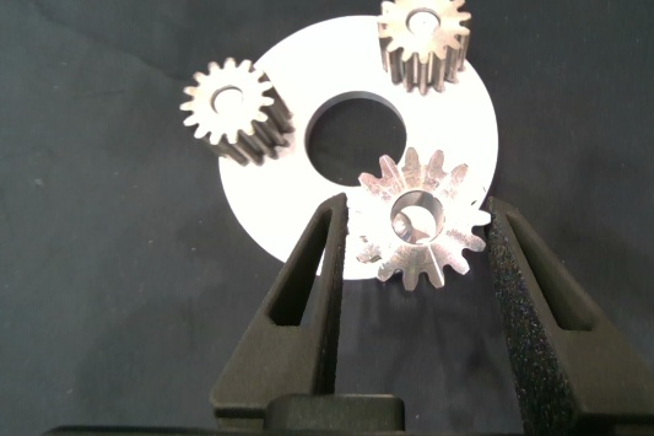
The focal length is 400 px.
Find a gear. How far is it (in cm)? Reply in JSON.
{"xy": [239, 116], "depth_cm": 16.9}
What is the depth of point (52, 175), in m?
0.208
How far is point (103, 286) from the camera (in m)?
0.195
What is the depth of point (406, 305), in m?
0.187
